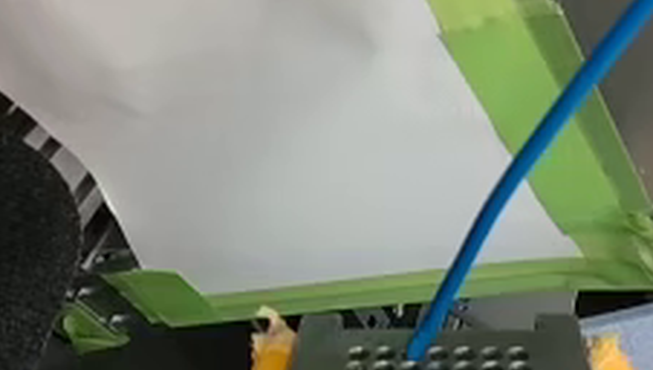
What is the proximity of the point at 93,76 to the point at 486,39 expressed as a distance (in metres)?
0.19

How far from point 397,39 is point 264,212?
0.15 metres

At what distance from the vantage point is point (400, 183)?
372 millimetres

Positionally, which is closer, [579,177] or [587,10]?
[587,10]

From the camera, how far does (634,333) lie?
1.226ft

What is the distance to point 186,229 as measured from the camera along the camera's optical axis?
47.1 centimetres

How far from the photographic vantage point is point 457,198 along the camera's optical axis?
36.5cm

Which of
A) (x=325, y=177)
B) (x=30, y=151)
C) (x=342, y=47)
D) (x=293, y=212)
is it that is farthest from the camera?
(x=30, y=151)

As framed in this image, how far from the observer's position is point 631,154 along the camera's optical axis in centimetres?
31.1

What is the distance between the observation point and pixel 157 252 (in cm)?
50.0

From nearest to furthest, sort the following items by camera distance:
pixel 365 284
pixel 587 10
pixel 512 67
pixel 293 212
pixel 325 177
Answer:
pixel 587 10
pixel 512 67
pixel 325 177
pixel 293 212
pixel 365 284

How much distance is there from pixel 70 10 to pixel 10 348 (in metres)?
0.17

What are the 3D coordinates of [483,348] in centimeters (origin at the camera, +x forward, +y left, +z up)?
(11.6, -2.1, -2.2)

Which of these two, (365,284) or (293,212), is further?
(365,284)

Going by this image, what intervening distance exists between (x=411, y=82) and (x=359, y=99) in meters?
0.03

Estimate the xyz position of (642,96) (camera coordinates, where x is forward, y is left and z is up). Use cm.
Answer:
(29.0, -10.7, 3.0)

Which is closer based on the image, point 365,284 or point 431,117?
point 431,117

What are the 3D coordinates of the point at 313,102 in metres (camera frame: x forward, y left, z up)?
(0.354, 0.005, 0.033)

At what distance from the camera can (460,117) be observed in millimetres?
327

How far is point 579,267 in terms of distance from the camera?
0.38 meters

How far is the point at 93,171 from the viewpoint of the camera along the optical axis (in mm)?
483

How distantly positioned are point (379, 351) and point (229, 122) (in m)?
0.28

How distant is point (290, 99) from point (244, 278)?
0.15 m
